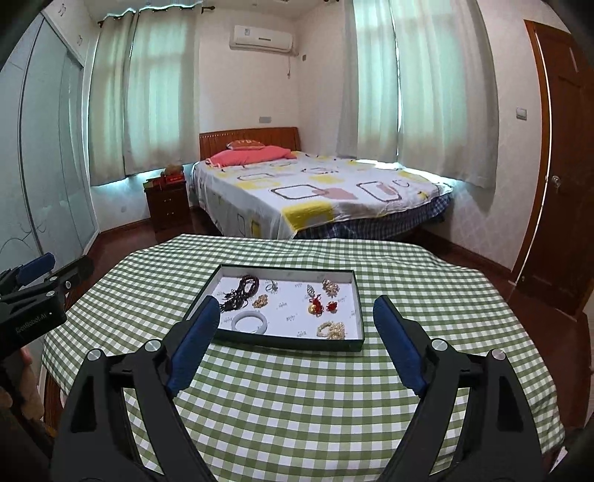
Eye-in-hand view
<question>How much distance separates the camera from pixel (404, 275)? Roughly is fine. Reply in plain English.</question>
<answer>Roughly 2 feet.</answer>
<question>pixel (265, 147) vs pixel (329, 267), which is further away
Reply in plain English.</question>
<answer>Pixel (265, 147) is the more distant one.</answer>
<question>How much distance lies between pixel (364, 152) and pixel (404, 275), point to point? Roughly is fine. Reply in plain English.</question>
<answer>That's roughly 6 feet.</answer>
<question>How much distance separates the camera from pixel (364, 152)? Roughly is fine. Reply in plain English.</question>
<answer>It's 7 feet away.</answer>
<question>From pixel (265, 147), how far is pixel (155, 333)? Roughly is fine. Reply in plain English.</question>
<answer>It's about 8 feet.</answer>
